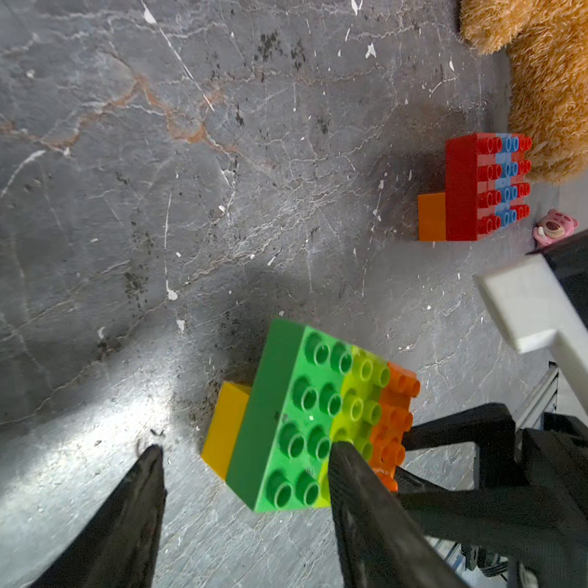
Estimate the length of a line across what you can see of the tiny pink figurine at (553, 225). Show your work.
Actual size ≈ 5.4 cm
Edge pixels: (532, 235), (572, 217)
Size in the image = √((572 - 532)² + (235 - 217)²) = 44 px
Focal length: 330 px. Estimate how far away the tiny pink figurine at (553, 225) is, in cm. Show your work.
Depth = focal length × actual size / size in the image = 330 × 5.4 / 44 = 40.5 cm
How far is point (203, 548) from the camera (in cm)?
14.9
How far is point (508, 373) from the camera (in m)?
0.407
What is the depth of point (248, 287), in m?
0.154
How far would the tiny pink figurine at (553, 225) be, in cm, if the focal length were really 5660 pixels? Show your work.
Depth = focal length × actual size / size in the image = 5660 × 5.4 / 44 = 694.6 cm
